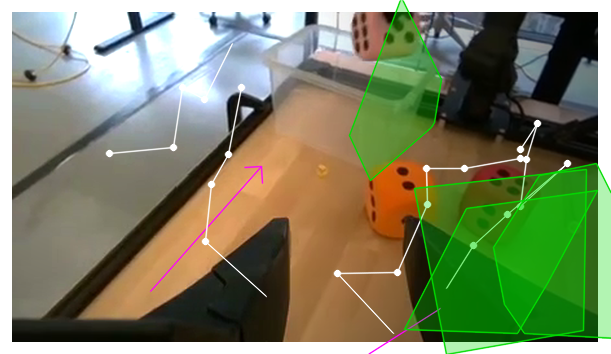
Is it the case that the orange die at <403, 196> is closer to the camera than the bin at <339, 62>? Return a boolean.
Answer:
True
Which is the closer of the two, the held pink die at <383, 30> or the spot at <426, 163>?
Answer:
held pink die at <383, 30>
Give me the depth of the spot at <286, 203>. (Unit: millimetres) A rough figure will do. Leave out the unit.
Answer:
616
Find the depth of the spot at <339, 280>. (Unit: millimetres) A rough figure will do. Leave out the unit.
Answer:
524
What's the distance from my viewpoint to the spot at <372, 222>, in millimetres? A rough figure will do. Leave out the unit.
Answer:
574
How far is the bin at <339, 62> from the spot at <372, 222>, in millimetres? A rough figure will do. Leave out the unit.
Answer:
348
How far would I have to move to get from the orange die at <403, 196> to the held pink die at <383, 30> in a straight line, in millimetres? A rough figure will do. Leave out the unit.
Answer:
227
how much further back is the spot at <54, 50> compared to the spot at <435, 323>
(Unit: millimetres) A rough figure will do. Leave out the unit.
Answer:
2698
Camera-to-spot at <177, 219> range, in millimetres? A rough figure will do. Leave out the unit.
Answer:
583
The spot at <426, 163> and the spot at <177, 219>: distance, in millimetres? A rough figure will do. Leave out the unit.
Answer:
405
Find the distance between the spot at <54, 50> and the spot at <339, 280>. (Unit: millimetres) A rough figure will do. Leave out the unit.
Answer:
3018
